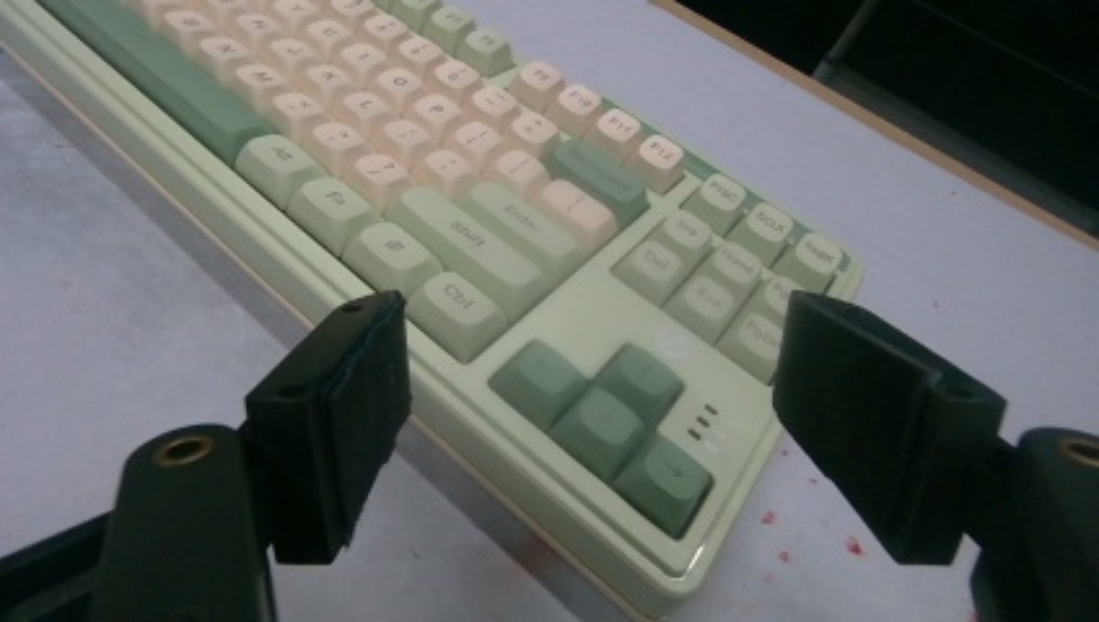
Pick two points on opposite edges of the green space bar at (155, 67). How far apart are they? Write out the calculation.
True size ≈ 1.7 cm
Edges: (139, 87), (173, 47)
Size in the image = √((173 − 139)² + (87 − 47)²) = 52 px
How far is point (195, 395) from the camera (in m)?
0.14
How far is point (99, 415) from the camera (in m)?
0.13
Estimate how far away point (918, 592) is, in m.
0.16
